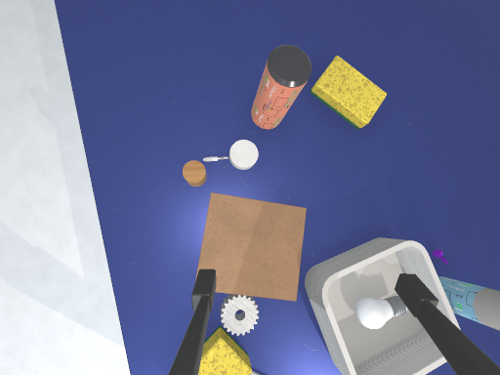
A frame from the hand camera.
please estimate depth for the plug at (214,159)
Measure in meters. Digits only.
0.365
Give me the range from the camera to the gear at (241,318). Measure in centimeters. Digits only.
32.8
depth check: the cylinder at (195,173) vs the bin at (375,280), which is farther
bin
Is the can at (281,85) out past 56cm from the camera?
no
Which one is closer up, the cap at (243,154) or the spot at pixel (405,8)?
cap at (243,154)
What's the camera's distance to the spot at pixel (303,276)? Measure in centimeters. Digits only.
36.7
